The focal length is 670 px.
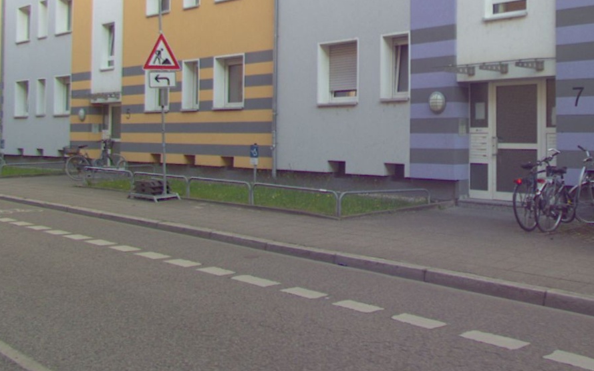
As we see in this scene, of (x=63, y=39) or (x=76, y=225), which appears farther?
(x=63, y=39)

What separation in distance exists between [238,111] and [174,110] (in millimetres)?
2914

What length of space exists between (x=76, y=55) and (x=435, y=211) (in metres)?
15.9

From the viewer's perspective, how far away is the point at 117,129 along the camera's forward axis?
73.6 feet

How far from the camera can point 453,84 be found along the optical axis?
11776 millimetres

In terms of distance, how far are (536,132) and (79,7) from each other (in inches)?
680

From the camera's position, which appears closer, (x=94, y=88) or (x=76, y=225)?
(x=76, y=225)

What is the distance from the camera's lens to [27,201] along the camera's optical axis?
15648 mm

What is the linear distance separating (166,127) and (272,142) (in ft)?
14.9

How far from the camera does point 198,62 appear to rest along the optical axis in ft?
59.6

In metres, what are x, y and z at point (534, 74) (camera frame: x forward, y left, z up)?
(10.51, -3.92, 1.77)

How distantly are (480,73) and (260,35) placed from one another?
6551 millimetres

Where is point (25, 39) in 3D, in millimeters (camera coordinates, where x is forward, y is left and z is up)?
(27154, 10379, 5588)

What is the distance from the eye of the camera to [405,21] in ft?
41.4

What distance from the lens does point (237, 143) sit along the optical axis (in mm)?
16997

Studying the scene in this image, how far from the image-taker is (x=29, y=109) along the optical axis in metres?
26.1

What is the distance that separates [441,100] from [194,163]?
27.5 feet

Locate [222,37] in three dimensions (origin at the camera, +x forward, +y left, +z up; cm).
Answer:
(1732, 189, 371)

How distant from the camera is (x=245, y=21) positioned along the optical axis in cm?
1663

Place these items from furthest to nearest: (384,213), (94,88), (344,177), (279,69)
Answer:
(94,88), (279,69), (344,177), (384,213)

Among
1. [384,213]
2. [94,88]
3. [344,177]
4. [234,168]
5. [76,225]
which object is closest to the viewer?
[384,213]

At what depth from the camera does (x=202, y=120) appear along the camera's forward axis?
1810 cm

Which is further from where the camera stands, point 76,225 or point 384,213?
point 76,225
